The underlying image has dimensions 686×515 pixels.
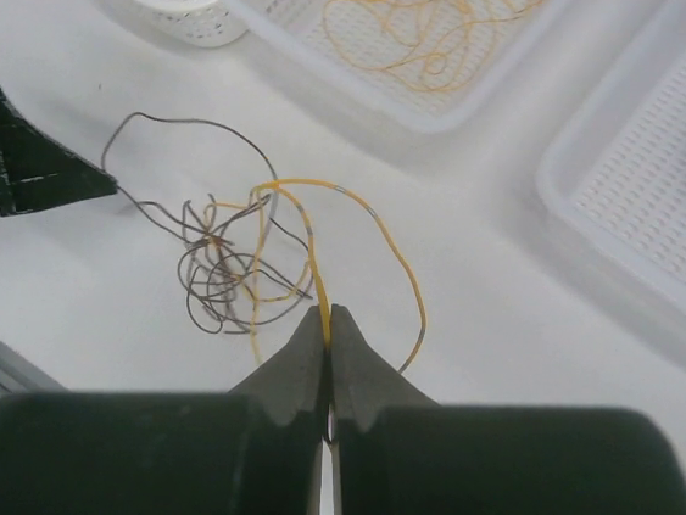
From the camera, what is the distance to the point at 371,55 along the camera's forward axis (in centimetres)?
50.6

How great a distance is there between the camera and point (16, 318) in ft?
1.46

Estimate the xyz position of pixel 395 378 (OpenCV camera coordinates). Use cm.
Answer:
(1.0, 2.2, 8.9)

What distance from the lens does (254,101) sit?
19.78 inches

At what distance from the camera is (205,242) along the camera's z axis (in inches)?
18.04

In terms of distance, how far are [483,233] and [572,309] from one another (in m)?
0.10

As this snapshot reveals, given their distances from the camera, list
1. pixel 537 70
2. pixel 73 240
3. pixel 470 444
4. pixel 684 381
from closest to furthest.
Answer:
pixel 470 444 < pixel 684 381 < pixel 73 240 < pixel 537 70

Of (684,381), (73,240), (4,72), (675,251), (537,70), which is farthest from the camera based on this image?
(4,72)

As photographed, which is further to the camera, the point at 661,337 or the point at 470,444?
the point at 661,337

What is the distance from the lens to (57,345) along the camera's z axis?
43.5cm

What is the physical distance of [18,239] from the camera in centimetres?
46.8

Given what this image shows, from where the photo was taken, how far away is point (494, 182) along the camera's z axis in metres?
0.46

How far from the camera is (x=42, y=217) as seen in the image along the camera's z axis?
47.4 cm

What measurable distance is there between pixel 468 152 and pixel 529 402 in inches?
9.43

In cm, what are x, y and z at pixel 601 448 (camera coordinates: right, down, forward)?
(1.7, 1.3, 3.2)

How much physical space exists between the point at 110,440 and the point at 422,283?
416 millimetres

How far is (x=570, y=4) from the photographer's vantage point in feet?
1.69

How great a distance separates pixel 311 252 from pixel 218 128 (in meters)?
0.17

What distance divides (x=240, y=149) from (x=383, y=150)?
5.74 inches

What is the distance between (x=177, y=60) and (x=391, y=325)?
0.37 m

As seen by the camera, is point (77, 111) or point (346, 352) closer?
point (346, 352)

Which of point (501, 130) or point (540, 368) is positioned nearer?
point (540, 368)

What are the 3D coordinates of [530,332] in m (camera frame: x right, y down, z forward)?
(0.165, 0.067, 0.421)
